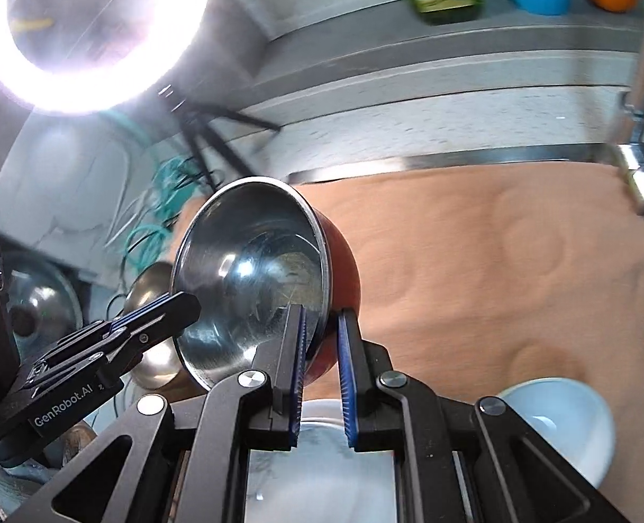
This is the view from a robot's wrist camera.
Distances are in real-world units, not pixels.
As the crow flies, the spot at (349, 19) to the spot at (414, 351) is 427 mm.
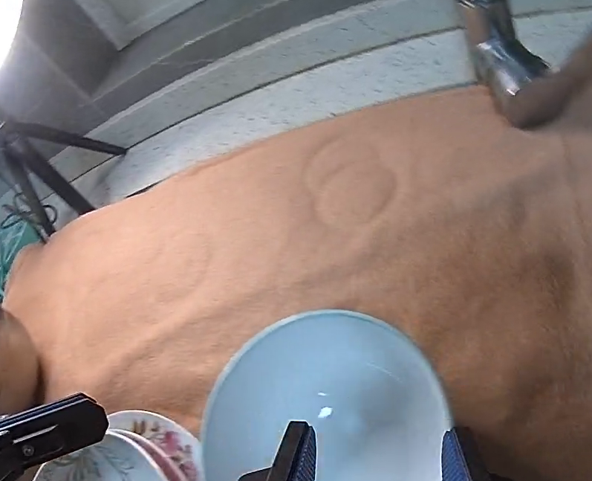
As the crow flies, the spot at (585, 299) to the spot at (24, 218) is 552 mm.
